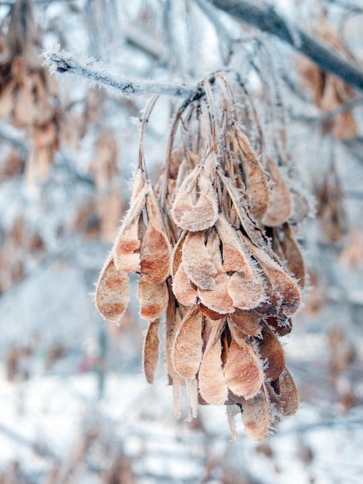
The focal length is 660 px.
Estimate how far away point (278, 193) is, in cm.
26.3
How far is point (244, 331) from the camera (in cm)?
22.0
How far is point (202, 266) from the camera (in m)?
0.220
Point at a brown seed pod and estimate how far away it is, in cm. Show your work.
Position in the image: (130, 230)
Endpoints: (123, 270), (141, 170)
Apparent size = sqrt((141 - 123)^2 + (270 - 170)^2) = 102 px
Physical size ≈ 3.7 cm
Depth = focal length * physical size / apparent size = 660 * 3.7 / 102 = 23.9 cm
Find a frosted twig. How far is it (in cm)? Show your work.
Position in the image: (108, 77)
Endpoints: (43, 57), (191, 96)
Apparent size = sqrt((191 - 43)^2 + (96 - 57)^2) = 153 px
Physical size ≈ 5.2 cm
Depth = focal length * physical size / apparent size = 660 * 5.2 / 153 = 22.4 cm
